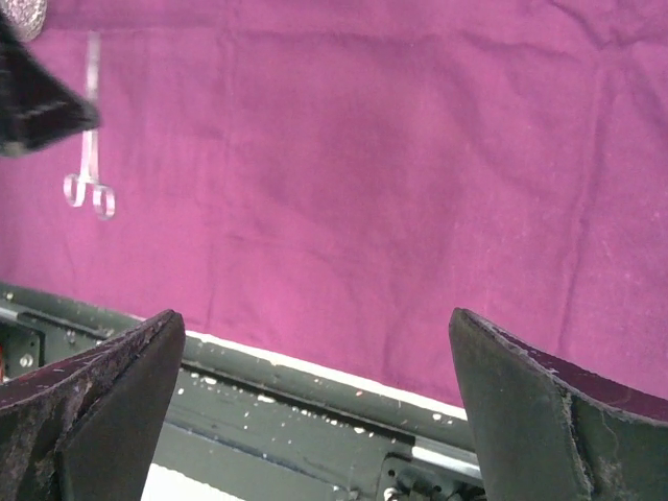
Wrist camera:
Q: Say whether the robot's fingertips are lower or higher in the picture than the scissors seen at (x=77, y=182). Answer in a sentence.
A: In the picture, the robot's fingertips appear lower than the scissors seen at (x=77, y=182).
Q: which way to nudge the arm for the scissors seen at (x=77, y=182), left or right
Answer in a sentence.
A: The scissors seen at (x=77, y=182) lies to the gripper's left.
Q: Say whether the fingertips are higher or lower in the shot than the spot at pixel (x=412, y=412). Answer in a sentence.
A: The fingertips are higher in the shot.
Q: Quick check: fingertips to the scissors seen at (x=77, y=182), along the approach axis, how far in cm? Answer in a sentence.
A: Projected onto the approach axis, the distance from the fingertips to the scissors seen at (x=77, y=182) comes to 29.0 cm.
